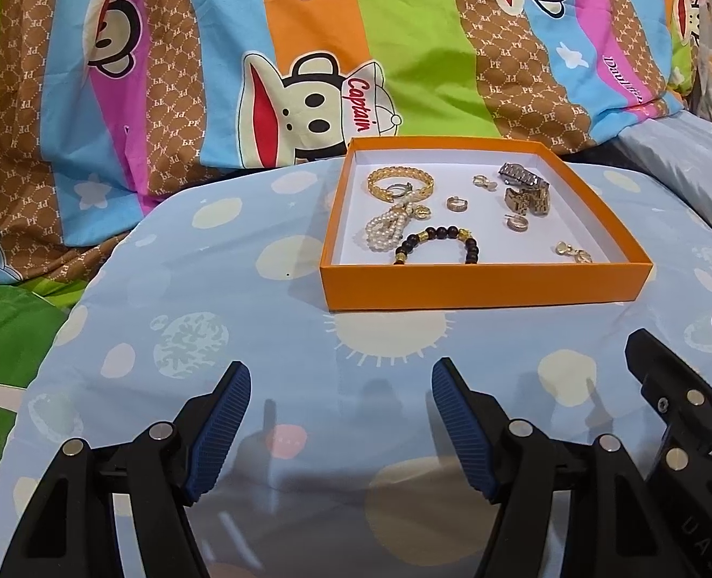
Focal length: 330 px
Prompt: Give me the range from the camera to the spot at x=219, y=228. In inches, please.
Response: 10.6 inches

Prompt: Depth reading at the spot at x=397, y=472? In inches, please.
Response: 4.7 inches

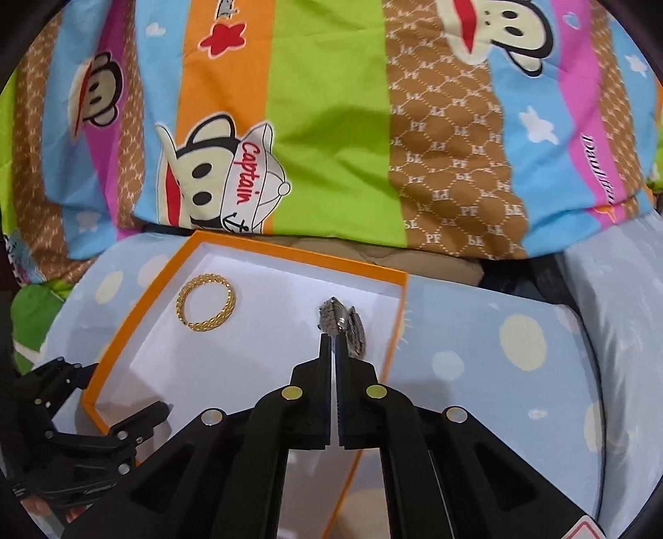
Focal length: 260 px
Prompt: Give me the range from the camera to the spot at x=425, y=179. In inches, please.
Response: 9.5 inches

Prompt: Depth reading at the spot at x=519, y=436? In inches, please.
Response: 4.6 inches

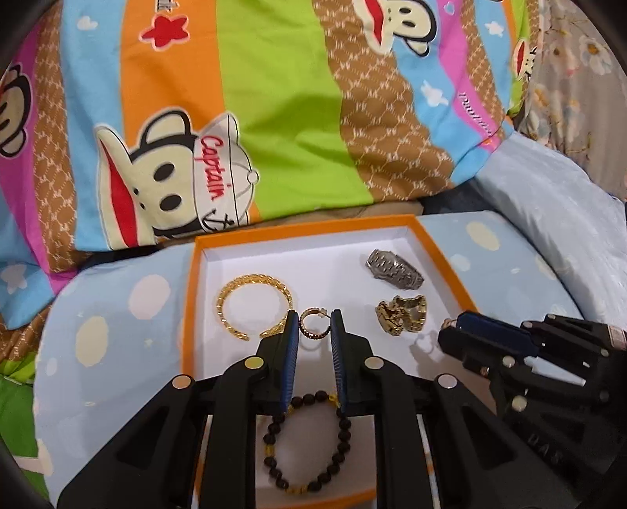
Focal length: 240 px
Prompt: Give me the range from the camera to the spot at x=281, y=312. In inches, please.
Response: 7.0 inches

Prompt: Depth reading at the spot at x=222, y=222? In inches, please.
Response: 10.2 inches

